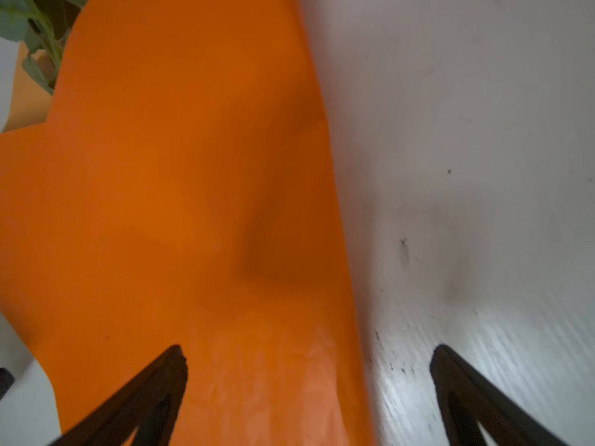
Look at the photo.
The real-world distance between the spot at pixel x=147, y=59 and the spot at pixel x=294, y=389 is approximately 17.8 cm.
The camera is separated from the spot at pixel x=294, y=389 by 13.4 cm.
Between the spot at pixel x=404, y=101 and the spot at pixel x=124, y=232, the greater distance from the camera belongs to the spot at pixel x=124, y=232.
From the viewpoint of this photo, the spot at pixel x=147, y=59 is 12.9 cm away.
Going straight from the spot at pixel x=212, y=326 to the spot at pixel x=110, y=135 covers 11.5 cm.
